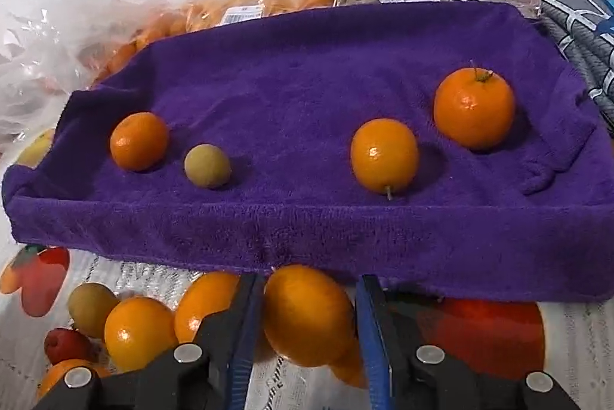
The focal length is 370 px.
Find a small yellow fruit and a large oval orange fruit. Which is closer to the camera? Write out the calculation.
Small yellow fruit: pixel (207, 166), depth ~ 18.6 cm
Large oval orange fruit: pixel (475, 104), depth ~ 15.5 cm
Compare the depths: 15.5 < 18.6
Closer to the camera: large oval orange fruit
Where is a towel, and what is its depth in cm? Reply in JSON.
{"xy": [539, 217], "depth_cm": 10.4}
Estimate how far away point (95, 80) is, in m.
0.323
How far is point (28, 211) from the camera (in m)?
0.179
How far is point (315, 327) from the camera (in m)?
0.103
